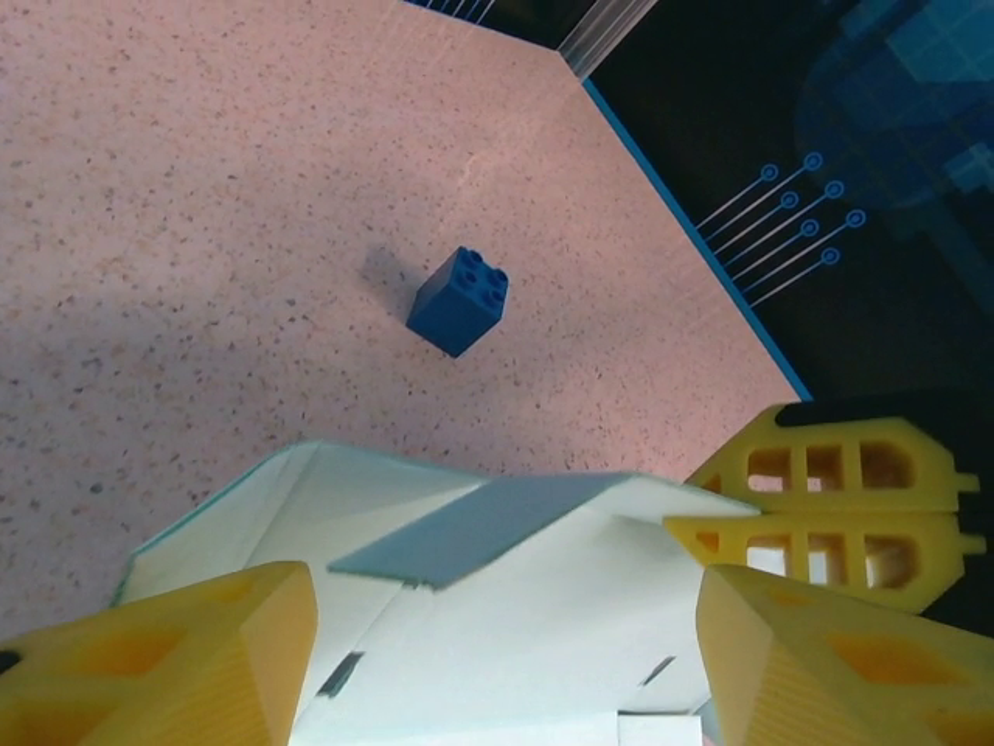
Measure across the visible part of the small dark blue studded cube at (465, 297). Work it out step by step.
Real size ≈ 4.8 cm
Edges: (428, 339), (492, 267)
Apparent size = √((492 - 428)² + (339 - 267)²) = 96 px
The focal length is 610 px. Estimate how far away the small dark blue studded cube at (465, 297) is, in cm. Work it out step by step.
Distance = focal length · real size / apparent size = 610 · 4.8 / 96 = 30.5 cm
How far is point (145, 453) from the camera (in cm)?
19.6
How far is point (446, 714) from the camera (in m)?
0.200
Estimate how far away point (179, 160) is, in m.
0.265
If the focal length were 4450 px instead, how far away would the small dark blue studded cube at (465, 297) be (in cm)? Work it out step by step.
Distance = focal length · real size / apparent size = 4450 · 4.8 / 96 = 222.5 cm
